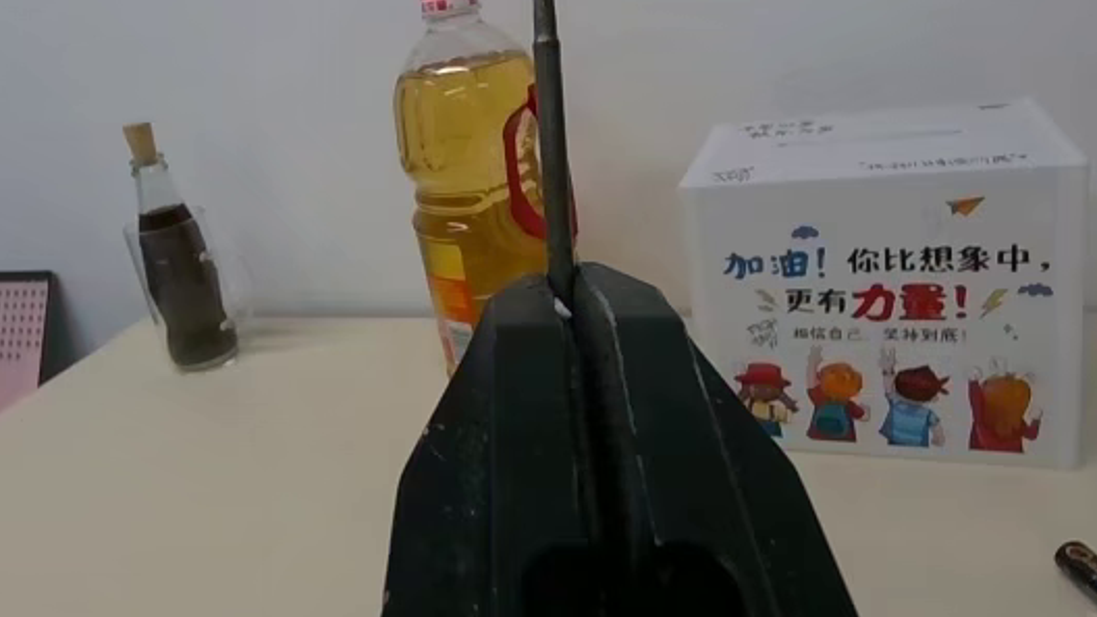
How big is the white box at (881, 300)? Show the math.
True size ≈ 18.3 cm
Edge pixels: (878, 453), (885, 111)
Apparent size = √((885 − 878)² + (453 − 111)²) = 342 px
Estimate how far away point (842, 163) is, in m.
0.388
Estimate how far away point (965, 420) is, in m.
0.385
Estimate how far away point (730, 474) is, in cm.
6.4
